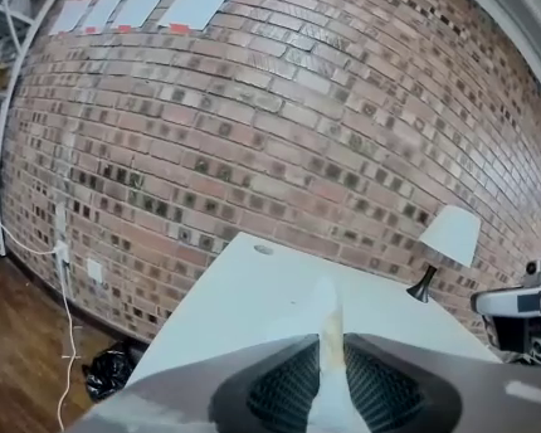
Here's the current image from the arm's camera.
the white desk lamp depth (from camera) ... 42 centimeters.
